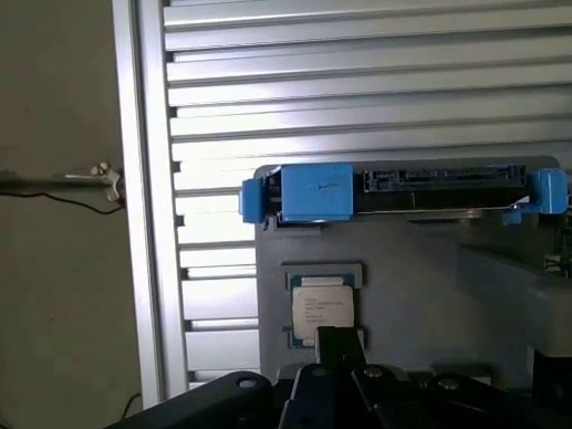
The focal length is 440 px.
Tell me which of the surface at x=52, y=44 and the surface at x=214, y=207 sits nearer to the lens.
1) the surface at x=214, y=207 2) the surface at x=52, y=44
1)
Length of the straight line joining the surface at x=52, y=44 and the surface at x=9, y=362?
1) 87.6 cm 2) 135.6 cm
1)
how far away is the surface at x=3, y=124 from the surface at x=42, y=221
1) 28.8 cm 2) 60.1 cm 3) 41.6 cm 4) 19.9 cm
1)
